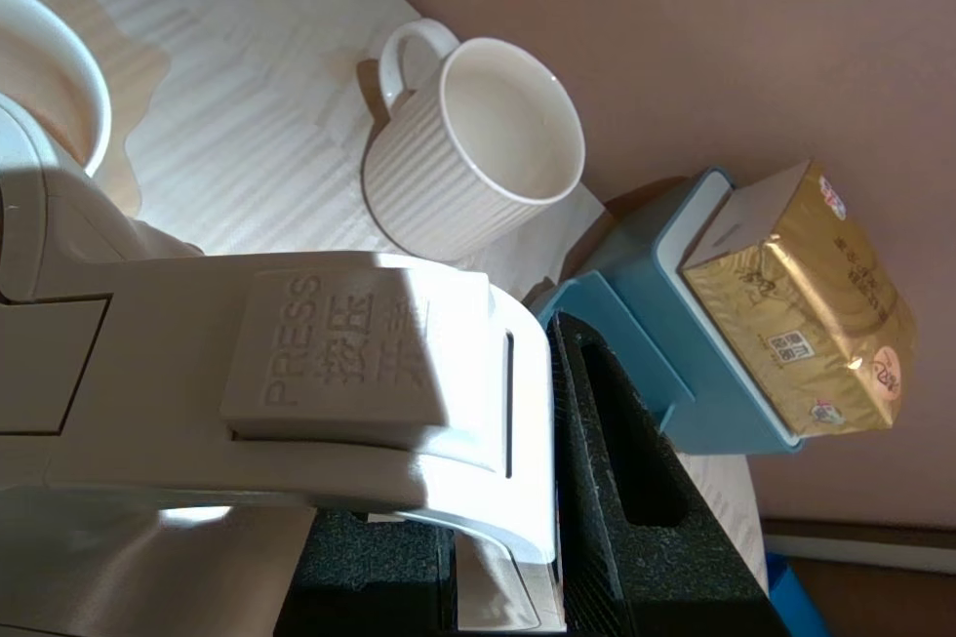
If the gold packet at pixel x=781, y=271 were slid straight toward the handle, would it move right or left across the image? left
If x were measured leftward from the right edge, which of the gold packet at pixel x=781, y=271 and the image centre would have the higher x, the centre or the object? the centre
